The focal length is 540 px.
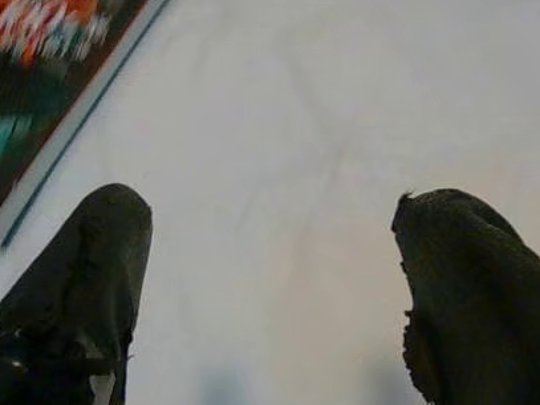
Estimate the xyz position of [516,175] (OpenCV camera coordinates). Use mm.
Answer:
(102, -11, 230)

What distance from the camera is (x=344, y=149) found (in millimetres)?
242

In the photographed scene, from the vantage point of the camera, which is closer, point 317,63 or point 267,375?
point 267,375

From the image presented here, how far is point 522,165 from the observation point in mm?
232

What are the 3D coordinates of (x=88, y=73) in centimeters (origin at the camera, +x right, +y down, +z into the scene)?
(-9.4, -6.6, 26.8)

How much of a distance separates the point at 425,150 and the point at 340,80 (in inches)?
2.20

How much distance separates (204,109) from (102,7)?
0.098 m

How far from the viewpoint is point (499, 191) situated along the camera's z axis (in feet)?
0.743

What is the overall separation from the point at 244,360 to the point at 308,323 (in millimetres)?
27

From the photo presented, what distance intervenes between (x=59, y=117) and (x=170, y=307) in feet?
0.372

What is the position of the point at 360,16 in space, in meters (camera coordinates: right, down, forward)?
(0.048, -0.100, 0.288)

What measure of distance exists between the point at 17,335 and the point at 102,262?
0.017 metres

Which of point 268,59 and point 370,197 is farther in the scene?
point 268,59

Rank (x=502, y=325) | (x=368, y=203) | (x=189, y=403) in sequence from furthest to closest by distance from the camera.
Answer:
(x=368, y=203)
(x=189, y=403)
(x=502, y=325)

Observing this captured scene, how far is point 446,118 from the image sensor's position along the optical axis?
0.813 feet

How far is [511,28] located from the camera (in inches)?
10.87

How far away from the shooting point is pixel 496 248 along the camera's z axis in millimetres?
78

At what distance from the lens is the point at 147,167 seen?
242 mm

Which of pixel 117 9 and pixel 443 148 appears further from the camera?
pixel 117 9

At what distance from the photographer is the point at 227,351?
19.9cm

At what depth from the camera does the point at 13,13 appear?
298mm

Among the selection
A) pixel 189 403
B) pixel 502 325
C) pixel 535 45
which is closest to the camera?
pixel 502 325

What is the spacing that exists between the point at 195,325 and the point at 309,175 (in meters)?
0.080
